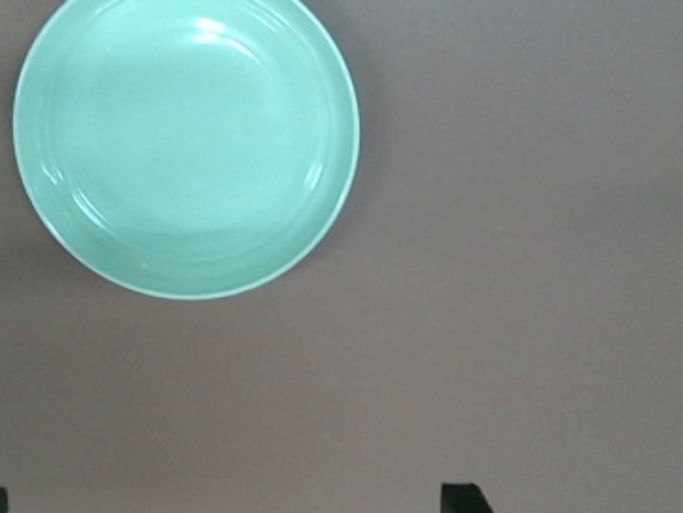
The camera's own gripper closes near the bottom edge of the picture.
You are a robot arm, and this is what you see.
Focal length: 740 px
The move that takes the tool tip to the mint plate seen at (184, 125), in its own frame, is 3.9 centimeters to the left, 9.1 centimeters up and 28.6 centimeters forward.
